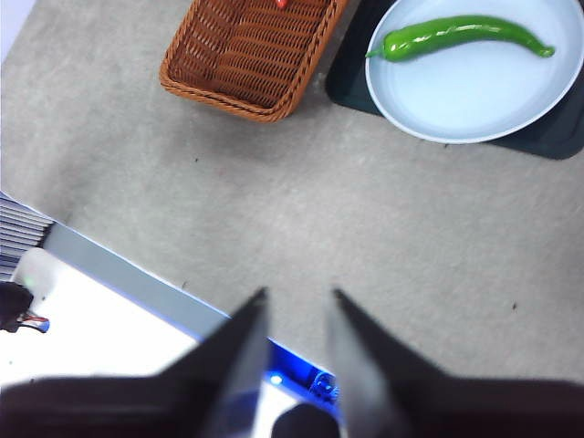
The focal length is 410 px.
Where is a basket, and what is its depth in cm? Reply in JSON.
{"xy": [242, 57], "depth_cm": 52.4}
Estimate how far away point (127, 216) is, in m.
0.54
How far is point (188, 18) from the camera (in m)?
0.49
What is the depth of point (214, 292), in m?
0.47
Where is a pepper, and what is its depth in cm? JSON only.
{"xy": [421, 38], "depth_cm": 41.5}
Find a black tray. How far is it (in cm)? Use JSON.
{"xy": [554, 137], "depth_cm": 37.8}
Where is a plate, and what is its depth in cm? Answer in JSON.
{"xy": [477, 91], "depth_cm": 41.2}
